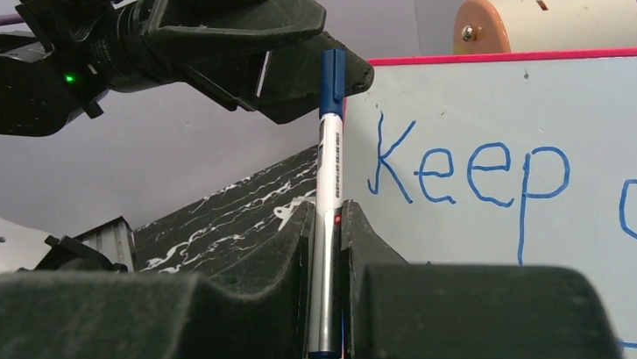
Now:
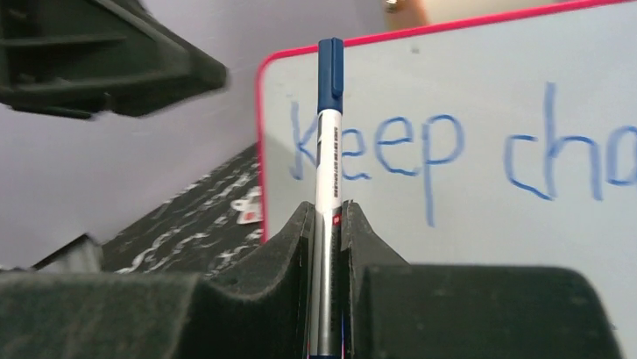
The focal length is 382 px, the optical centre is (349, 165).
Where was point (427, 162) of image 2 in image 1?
[524, 195]
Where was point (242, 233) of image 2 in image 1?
hidden
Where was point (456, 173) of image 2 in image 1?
[557, 211]
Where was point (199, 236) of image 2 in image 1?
[235, 237]
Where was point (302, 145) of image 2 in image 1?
[384, 157]
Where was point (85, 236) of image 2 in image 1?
[121, 219]
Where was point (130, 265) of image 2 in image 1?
[164, 256]
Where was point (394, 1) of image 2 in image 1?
[474, 30]
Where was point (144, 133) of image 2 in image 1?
[194, 127]
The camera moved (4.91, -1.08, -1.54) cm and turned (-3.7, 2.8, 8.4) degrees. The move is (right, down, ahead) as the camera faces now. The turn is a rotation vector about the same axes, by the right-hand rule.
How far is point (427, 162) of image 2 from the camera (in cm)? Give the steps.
Same point in image 1: (524, 195)
Lens distortion: small
Corrected for the turn = (524, 195) rotated by (3.7, -2.8, -8.4) degrees = (502, 146)
Parallax in x = 502 − 427 = 75 px
Pixels from centre = 502 − 349 = 153 px
Depth = (focal length × move right − pixels from centre × move ahead) ÷ parallax = (382 × 4.91 − 153 × (-1.54)) ÷ 75 = (1875.62 − (-235.62)) ÷ 75 = 2111.24 ÷ 75 = 28.1 cm
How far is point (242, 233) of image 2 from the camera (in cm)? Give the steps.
Same point in image 1: hidden, so can't triangulate
Estimated depth ≈ 56.7 cm
